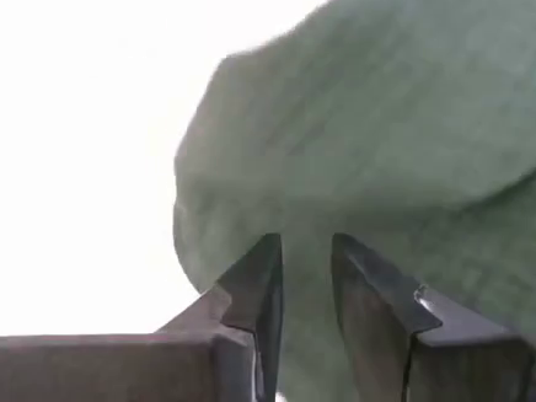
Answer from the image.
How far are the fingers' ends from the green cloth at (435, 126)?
About 0.051 meters straight-line.
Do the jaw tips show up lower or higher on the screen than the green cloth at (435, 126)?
In the photo, the jaw tips appear lower than the green cloth at (435, 126).
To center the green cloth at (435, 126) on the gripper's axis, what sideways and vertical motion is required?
You'd move 0.036 meters to the right and 0.032 meters up.
